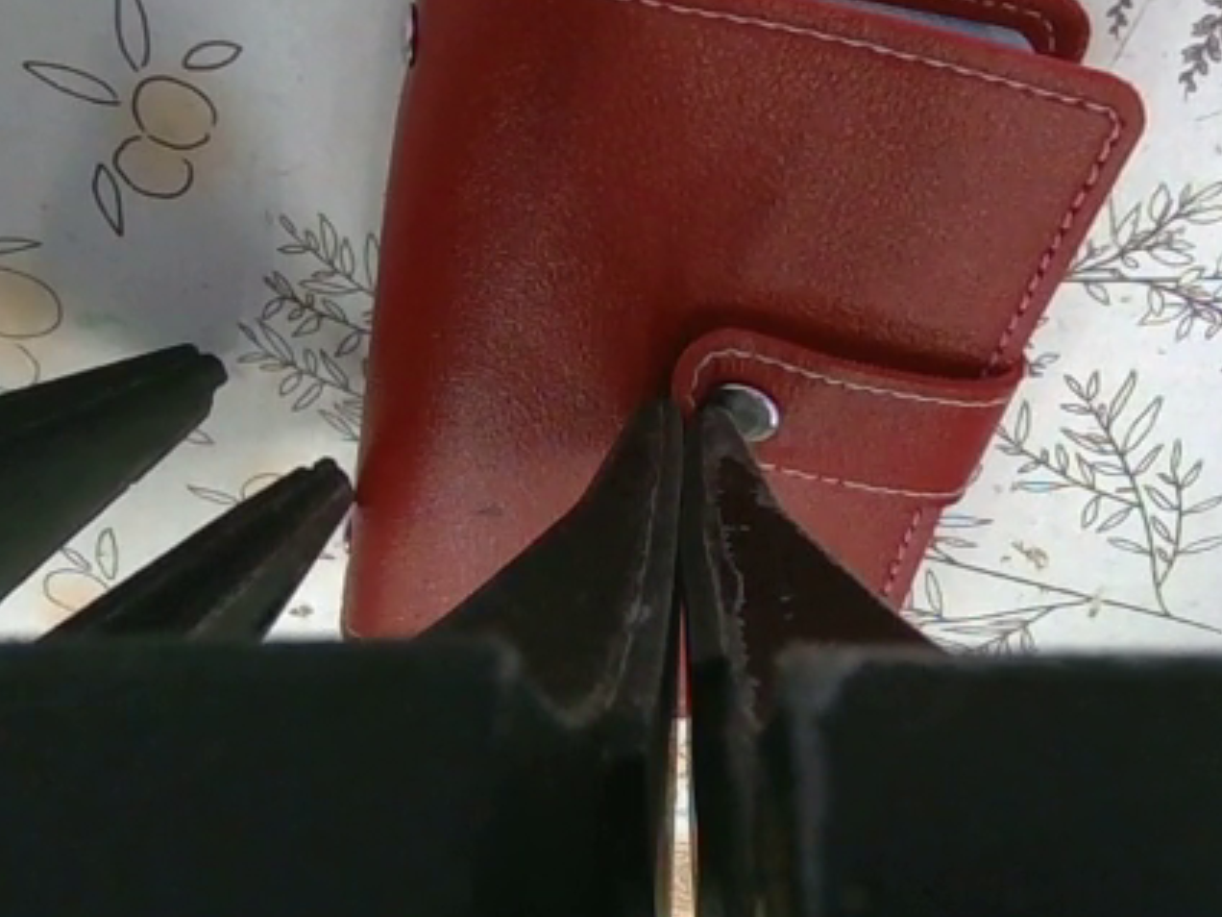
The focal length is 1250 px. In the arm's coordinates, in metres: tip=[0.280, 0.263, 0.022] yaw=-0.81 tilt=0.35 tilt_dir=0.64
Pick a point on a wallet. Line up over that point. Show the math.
Wallet: pixel (759, 139)
Where the gripper would land: (680, 349)
Gap right in the picture ≈ 0.008 m
Gap up in the picture ≈ 0.038 m
Picture right, in the arm's axes = (cos(yaw), sin(yaw)) = (cos(-0.81), sin(-0.81)) = (0.689, -0.724)
Picture up, in the arm's axes = (-sin(yaw), cos(yaw)) = (0.724, 0.689)
Move = gap right × picture right + gap up × picture up = 0.008 × (0.689, -0.724) + 0.038 × (0.724, 0.689) = (0.033, 0.020) m
Target = tip + move = (0.280, 0.263) + (0.033, 0.020) = (0.313, 0.283) m
Distance to move = √(0.033² + 0.020²) = 0.039 m
Already lined up (within 0.02 m)? 0.039 ≥ 0.02, so no
